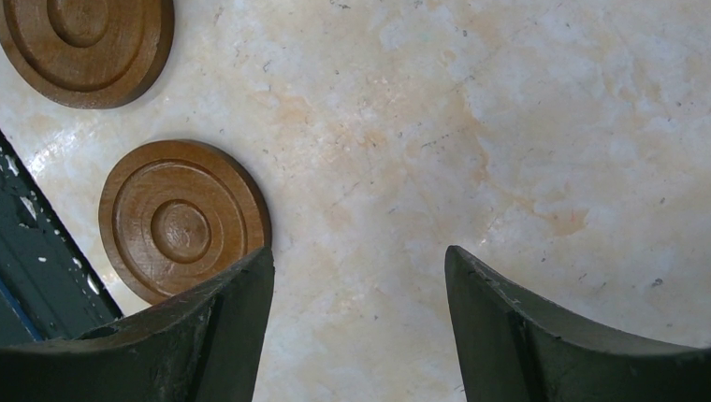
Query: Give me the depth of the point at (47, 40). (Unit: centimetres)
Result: Approximately 24.0 centimetres.
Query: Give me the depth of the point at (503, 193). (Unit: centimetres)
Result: Approximately 21.4 centimetres.
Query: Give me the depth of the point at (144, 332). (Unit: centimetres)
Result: Approximately 7.5 centimetres.
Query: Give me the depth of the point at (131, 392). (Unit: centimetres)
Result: Approximately 6.0 centimetres.
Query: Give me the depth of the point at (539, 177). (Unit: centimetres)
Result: Approximately 20.9 centimetres.
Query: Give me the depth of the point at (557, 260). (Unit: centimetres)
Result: Approximately 21.5 centimetres.
